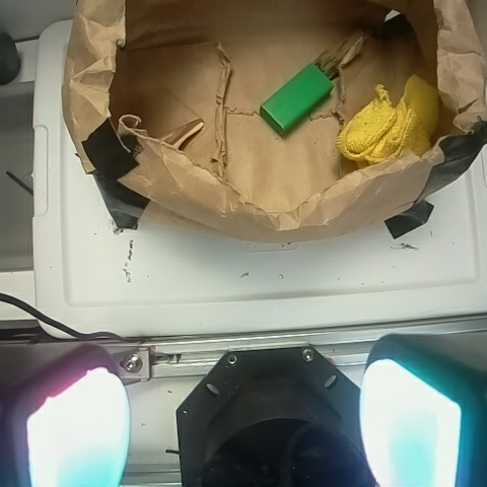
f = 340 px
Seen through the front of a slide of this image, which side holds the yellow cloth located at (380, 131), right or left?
right
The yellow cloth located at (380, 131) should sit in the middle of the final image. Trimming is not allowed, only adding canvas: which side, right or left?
right
